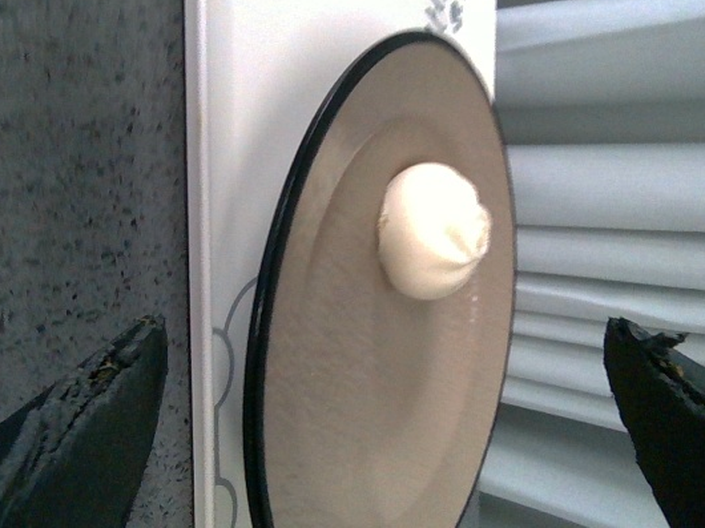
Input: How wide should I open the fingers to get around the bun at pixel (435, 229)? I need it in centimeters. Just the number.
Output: 5
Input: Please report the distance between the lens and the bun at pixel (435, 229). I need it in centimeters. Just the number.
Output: 21
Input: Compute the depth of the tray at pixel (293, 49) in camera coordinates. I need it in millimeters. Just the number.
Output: 214
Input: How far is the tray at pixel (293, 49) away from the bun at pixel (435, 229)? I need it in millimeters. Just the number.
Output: 92
